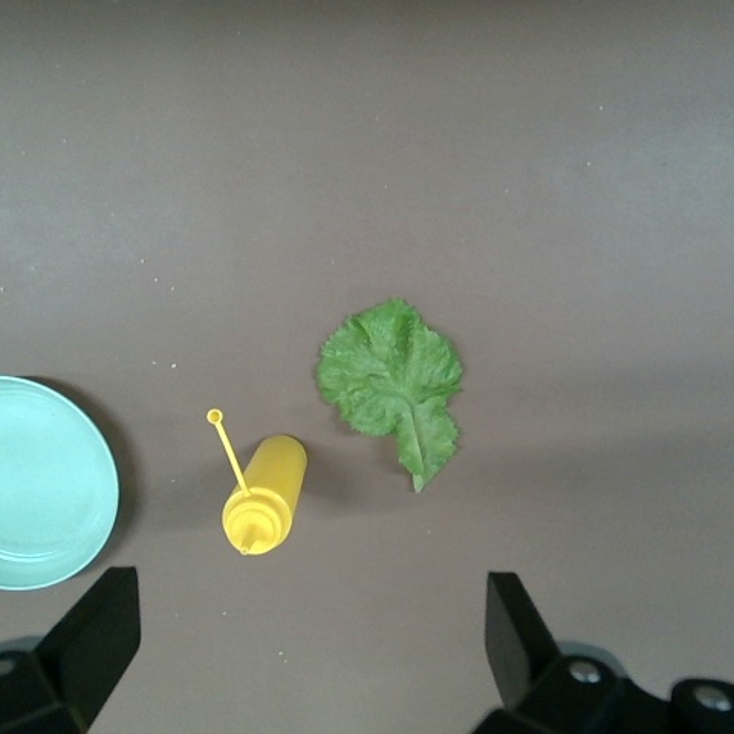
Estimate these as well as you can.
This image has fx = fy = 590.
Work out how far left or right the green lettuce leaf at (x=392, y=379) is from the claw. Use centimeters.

right by 4 cm

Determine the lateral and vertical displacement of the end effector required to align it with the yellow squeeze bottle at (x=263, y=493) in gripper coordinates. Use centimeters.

left by 5 cm, then down by 5 cm

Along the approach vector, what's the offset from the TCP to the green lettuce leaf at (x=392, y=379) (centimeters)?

36 cm

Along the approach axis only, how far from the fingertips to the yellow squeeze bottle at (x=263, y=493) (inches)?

9 in

